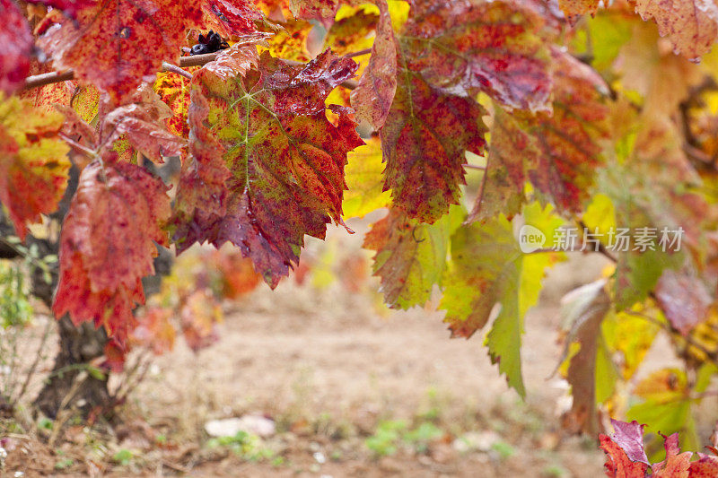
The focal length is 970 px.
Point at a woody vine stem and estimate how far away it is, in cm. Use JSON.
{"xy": [166, 68], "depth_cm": 63.7}
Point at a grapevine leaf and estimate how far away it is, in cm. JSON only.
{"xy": [264, 159], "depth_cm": 64.0}
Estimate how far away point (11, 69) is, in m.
0.528
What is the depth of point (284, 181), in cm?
63.9
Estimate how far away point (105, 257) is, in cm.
56.2
